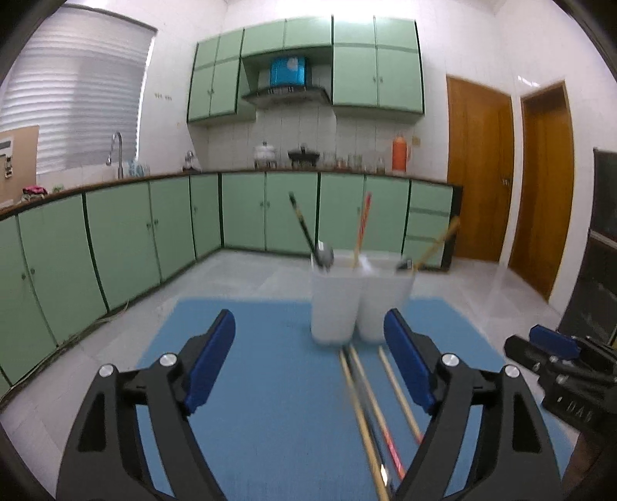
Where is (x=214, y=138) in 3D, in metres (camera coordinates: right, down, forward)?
(-1.172, -1.403, 2.498)

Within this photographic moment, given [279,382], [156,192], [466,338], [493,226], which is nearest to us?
[279,382]

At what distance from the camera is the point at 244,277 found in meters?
1.727

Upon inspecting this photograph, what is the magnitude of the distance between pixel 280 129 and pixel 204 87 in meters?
0.999

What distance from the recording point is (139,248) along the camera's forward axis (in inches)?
48.26

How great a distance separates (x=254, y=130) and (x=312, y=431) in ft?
9.056

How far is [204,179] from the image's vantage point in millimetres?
1841

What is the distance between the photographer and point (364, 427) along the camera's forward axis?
0.200 metres

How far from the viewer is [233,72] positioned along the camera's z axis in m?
1.775

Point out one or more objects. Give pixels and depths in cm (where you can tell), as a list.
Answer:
- white two-cup utensil holder (361, 300): 33.3 cm
- dark-handled spoon (304, 227)
- blue mat (262, 386): 26.1 cm
- wooden chopstick (438, 243)
- red chopstick (362, 227)

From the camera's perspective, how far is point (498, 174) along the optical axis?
1.941 metres

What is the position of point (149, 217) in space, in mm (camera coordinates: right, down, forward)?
(-1040, -236, 1273)

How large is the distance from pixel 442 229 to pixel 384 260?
172.8 centimetres

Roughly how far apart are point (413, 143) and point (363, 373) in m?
2.423

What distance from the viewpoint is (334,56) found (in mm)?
1554

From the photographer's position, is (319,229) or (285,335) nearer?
(285,335)

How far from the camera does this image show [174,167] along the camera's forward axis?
2.039 meters
